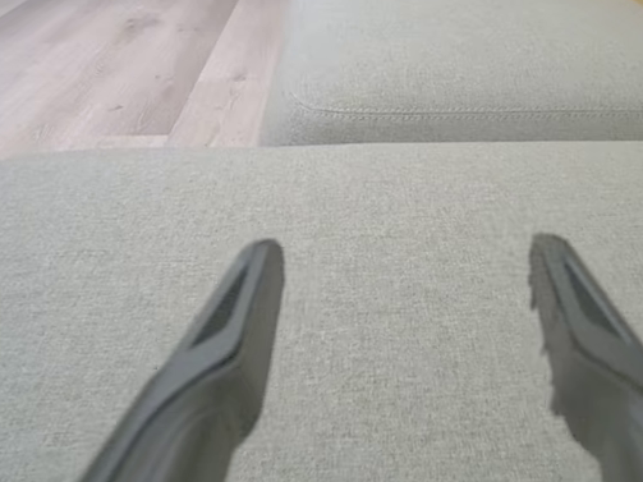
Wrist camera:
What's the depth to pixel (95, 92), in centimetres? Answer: 153.9
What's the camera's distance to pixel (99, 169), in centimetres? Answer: 45.6
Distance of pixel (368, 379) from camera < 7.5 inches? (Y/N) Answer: N
